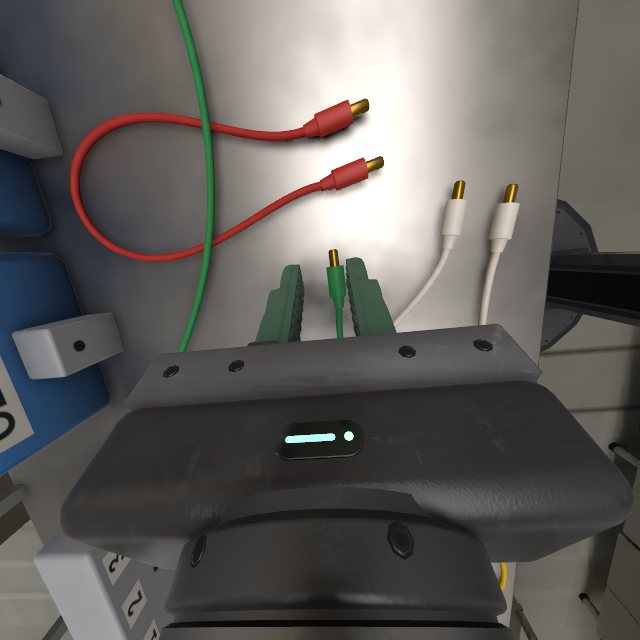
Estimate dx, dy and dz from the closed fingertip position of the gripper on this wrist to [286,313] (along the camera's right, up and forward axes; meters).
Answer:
(-0.018, -0.026, -0.046)

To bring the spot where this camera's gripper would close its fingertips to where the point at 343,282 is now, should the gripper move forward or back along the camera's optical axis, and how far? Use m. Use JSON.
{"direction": "forward", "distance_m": 0.050}

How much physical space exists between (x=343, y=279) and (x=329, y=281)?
0.012 m

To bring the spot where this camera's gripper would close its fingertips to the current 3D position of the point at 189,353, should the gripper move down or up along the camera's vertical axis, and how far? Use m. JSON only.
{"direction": "down", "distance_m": 0.040}

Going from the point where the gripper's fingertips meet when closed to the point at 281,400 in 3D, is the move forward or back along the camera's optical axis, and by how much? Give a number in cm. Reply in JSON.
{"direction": "back", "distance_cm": 9.8}

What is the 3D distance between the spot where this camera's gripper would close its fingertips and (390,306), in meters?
0.091

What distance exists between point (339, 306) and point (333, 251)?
47 millimetres

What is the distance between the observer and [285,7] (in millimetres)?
178

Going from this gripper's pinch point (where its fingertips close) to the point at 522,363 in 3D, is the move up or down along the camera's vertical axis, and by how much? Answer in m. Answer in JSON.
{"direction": "down", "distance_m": 0.040}

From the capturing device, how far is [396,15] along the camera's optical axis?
176 millimetres

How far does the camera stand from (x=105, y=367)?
10.11 inches

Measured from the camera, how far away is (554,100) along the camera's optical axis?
18.3 centimetres

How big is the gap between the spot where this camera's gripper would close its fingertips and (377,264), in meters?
0.076

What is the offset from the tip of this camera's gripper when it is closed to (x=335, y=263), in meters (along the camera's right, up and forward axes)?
(0.010, 0.018, 0.047)

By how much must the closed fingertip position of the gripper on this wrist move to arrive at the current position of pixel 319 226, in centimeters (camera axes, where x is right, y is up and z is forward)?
(-0.3, 5.1, 5.1)

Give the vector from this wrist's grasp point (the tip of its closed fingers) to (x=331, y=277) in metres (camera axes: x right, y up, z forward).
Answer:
(0.007, 0.007, 0.048)

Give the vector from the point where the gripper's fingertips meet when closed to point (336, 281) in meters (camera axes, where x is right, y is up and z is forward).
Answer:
(0.011, 0.003, 0.047)

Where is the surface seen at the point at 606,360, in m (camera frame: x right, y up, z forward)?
(1.251, -0.177, 1.086)

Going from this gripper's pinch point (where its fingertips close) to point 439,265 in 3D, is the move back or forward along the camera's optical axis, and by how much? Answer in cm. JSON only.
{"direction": "forward", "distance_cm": 4.5}
